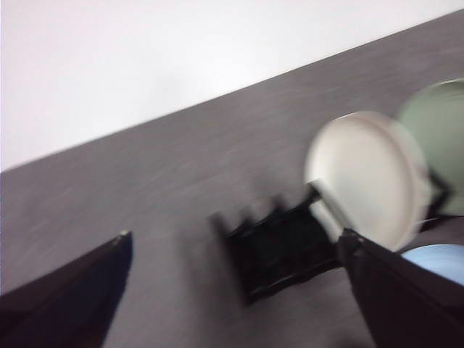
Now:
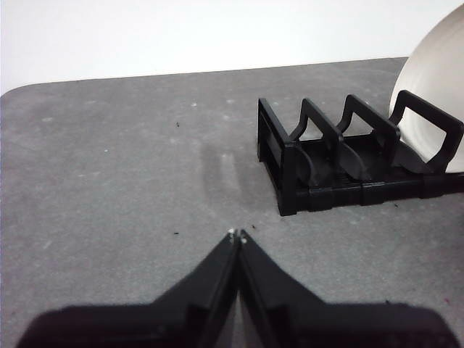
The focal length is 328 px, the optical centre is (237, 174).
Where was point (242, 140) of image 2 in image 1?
[206, 222]
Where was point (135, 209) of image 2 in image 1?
[148, 323]
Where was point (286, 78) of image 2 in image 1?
[228, 119]
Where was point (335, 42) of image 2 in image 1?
[263, 64]
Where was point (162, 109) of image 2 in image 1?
[134, 193]
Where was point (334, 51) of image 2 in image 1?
[265, 70]
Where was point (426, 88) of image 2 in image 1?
[331, 166]
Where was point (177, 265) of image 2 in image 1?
out of view
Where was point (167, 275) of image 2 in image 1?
out of view
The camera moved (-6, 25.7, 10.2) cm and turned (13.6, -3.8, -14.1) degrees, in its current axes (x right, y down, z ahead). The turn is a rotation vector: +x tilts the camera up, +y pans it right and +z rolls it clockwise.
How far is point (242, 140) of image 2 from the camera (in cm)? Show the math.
Same point in image 1: (206, 222)
Lens distortion: small
Corrected for the turn = (206, 222) rotated by (-13.6, 3.8, 14.1) degrees = (205, 298)
Shift in y = 298 − 140 = 158 px
Pixels from centre = 298 − 174 = 124 px
Depth = (focal length × move down − pixels from centre × move ahead) / shift = (328 × 25.7 − 124 × 10.2) / 158 = (8429.6 − 1264.8) / 158 = 7164.8 / 158 = 45.3 cm
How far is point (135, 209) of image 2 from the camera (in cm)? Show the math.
Same point in image 1: (148, 323)
Lens distortion: small
Corrected for the turn = (148, 323) rotated by (-13.6, 3.8, 14.1) degrees = (112, 396)
Shift in y = 396 − 209 = 187 px
Pixels from centre = 396 − 174 = 222 px
Depth = (focal length × move down − pixels from centre × move ahead) / shift = (328 × 25.7 − 222 × 10.2) / 187 = (8429.6 − 2264.4) / 187 = 6165.2 / 187 = 33.0 cm
